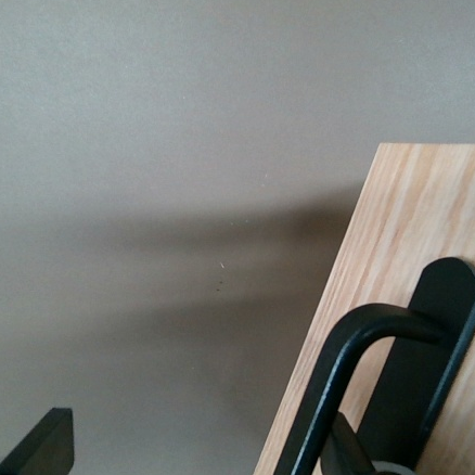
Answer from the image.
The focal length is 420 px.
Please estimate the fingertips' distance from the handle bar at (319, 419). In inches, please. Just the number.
2.1

